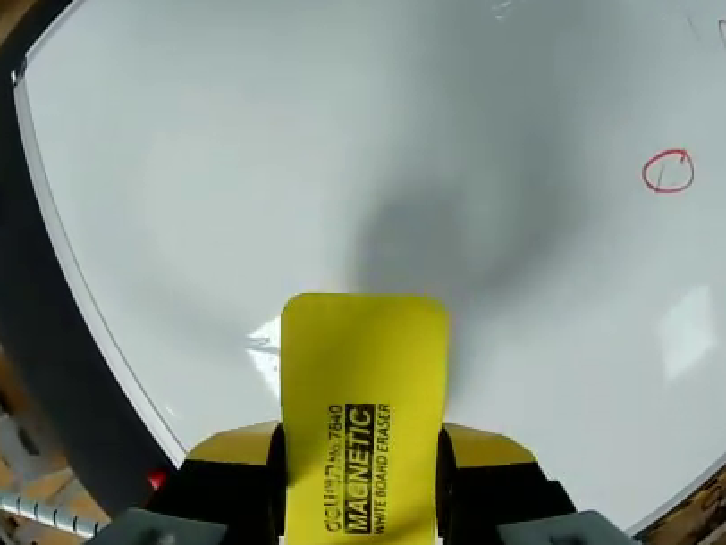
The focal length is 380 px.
(1) For the spot at pixel x=548, y=13 and the eraser located at x=362, y=365, which is farther from the camera? Tell me briefly.
Solution: The spot at pixel x=548, y=13 is the farther one.
(2) Looking at this photo, is the spot at pixel x=462, y=124 or the spot at pixel x=147, y=454 farther from where the picture was taken? Tell me briefly.
Solution: The more distant is the spot at pixel x=147, y=454.
(3) Using depth, how far is the spot at pixel x=179, y=286 from the eraser located at x=362, y=365? Tell me briefly.
Solution: roughly 13.6 cm
(4) Check which of the spot at pixel x=179, y=286 and the spot at pixel x=442, y=343 is farther from the camera. Tell me briefly.
Solution: The spot at pixel x=179, y=286 is further.
(5) Find the distance between the spot at pixel x=183, y=138 and the camera. Tell me briefly.
Solution: I'd estimate 17.6 cm.
(6) Along the viewing direction, how far away is the spot at pixel x=102, y=174? Tell me briefly.
Solution: Estimated at 18.2 cm.
